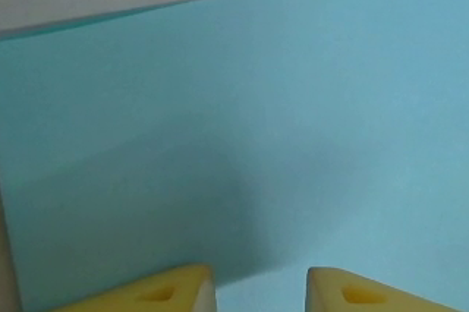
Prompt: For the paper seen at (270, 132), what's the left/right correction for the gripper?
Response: Right 2 mm.

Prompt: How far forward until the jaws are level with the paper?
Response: Approx. 10 mm.

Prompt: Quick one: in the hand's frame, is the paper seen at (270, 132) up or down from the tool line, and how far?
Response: Up 25 mm.

